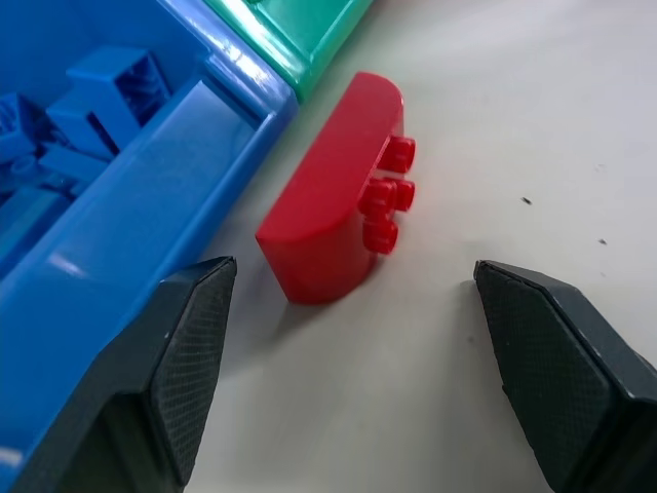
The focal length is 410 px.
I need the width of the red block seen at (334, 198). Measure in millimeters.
28 mm.
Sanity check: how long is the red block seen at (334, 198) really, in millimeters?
59 mm.
